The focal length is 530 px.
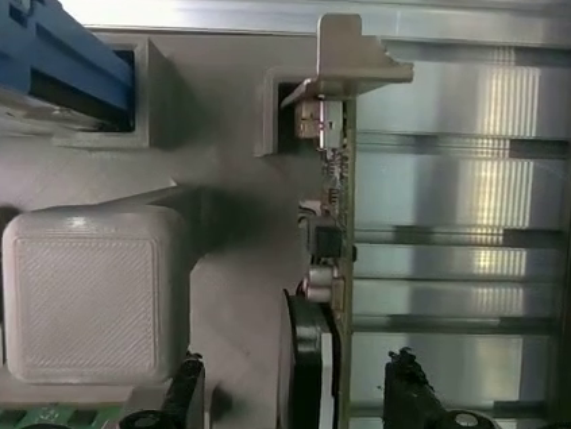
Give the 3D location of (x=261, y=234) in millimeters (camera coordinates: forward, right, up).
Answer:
(226, -10, -8)

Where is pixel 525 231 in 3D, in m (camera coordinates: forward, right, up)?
(0.237, 0.106, -0.007)

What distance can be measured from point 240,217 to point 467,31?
12.5 centimetres

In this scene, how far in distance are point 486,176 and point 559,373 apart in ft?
0.297

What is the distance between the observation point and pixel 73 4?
219mm

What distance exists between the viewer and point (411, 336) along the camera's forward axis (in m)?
0.240

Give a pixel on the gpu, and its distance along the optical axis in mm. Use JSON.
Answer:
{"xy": [325, 328], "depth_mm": 156}

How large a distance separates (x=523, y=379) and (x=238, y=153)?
164 millimetres

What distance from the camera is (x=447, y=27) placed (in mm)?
227

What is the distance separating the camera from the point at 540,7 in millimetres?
228

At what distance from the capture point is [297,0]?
22.3 cm

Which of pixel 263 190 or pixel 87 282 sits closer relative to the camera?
pixel 87 282

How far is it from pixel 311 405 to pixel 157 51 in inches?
5.18

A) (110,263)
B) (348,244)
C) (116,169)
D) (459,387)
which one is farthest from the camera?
(459,387)

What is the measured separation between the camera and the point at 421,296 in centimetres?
23.8

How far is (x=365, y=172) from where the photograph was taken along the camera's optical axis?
232mm

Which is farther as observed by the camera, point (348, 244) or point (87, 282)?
point (348, 244)

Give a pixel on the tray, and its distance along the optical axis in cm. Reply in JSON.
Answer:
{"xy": [234, 220], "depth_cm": 22.4}

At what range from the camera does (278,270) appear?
0.747 ft
